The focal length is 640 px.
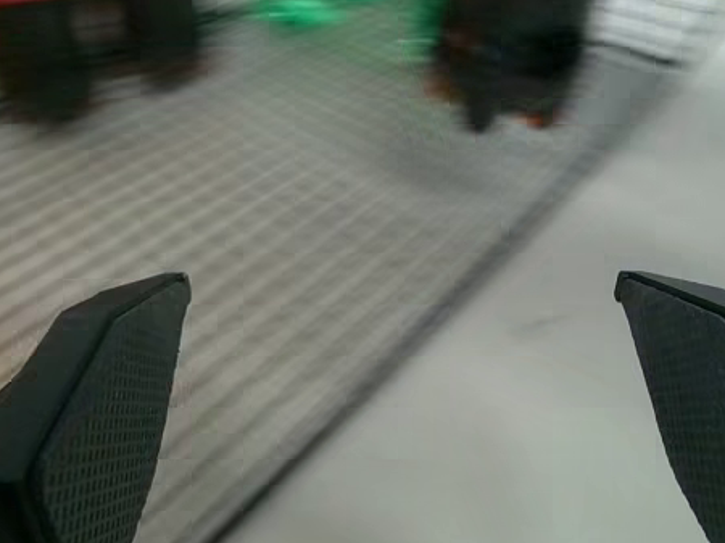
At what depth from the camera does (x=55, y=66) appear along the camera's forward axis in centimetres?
28.1

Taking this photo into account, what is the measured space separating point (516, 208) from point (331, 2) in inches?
8.11

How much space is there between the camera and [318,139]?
32.1 centimetres

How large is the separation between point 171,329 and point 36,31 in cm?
23.4

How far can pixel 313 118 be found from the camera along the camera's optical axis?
335 mm

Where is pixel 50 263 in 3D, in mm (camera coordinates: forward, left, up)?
(252, 125, 3)

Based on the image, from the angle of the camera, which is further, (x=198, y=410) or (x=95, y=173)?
(x=95, y=173)

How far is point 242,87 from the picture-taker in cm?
35.5

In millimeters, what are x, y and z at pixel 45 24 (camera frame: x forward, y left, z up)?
(267, 139, 108)

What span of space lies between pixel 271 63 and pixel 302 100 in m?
0.047

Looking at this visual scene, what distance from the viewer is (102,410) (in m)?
0.071

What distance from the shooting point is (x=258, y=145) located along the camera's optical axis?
31.6 centimetres

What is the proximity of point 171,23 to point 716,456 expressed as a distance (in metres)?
0.306

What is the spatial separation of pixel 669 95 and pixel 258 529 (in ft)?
1.081

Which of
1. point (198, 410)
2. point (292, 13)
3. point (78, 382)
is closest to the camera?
point (78, 382)

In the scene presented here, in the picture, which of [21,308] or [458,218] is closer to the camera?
[21,308]

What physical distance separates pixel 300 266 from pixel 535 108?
0.108m

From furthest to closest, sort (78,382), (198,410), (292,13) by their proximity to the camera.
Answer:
1. (292,13)
2. (198,410)
3. (78,382)

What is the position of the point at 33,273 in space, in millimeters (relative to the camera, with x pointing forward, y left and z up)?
(247, 130, -1)

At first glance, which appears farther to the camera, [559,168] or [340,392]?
[559,168]

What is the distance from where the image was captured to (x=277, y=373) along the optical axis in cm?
22.1

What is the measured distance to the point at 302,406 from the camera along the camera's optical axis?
212 mm

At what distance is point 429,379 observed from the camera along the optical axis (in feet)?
0.726
